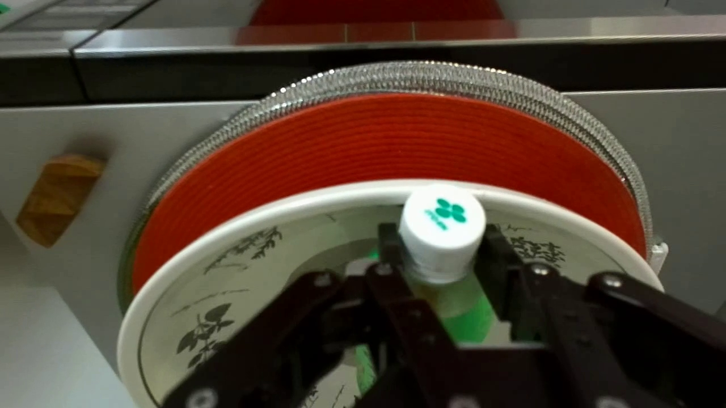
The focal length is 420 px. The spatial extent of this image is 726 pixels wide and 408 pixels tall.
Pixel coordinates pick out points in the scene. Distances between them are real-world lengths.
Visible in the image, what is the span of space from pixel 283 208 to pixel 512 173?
138mm

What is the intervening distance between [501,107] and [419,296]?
0.372 ft

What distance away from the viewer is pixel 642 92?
23.2 cm

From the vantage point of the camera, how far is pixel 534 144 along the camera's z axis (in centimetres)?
22.9

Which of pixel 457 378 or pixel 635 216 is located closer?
pixel 457 378

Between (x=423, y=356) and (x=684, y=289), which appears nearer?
(x=423, y=356)

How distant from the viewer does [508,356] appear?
0.306 ft

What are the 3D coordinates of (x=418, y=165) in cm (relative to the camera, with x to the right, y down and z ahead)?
(3.1, -2.2, 23.6)

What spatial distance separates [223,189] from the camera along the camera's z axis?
242mm

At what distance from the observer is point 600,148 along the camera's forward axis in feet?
0.804

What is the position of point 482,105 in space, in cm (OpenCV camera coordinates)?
(6.1, -5.2, 21.5)

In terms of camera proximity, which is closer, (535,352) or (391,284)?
(535,352)

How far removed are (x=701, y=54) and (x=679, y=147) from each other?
0.057 m

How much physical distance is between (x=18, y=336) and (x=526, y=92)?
77.8 cm

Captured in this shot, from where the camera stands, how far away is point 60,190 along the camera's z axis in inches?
9.40

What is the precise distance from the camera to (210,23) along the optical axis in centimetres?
25.8

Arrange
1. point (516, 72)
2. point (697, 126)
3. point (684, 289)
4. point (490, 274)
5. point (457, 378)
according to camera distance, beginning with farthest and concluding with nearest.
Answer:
point (684, 289), point (697, 126), point (516, 72), point (490, 274), point (457, 378)

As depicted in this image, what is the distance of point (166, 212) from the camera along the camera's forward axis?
0.824ft

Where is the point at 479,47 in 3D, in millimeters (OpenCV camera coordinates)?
(60, -82, 218)

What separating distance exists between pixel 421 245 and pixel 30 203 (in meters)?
0.232

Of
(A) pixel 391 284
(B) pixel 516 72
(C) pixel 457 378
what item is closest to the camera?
(C) pixel 457 378

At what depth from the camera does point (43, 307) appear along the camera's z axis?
66.9 cm

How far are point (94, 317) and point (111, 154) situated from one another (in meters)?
0.167
